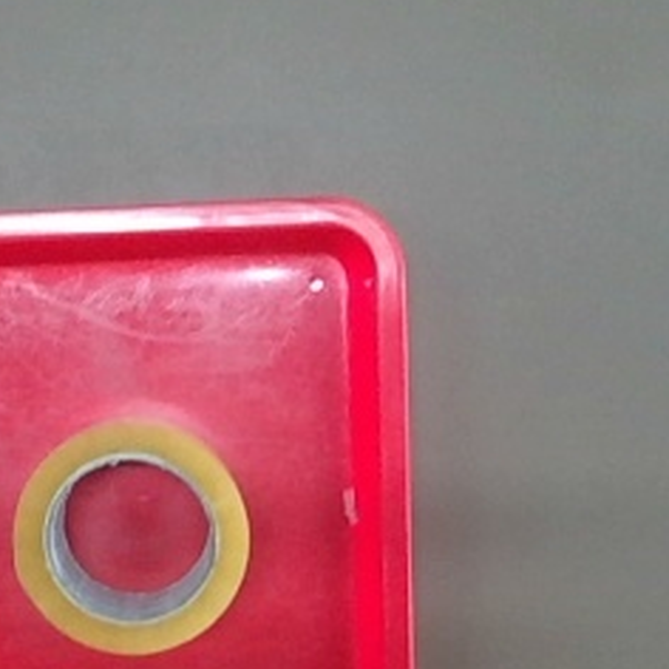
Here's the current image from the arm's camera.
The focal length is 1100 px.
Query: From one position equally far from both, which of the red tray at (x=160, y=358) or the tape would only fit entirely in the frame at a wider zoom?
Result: the red tray
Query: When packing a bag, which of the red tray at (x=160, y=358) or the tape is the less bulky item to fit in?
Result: the tape
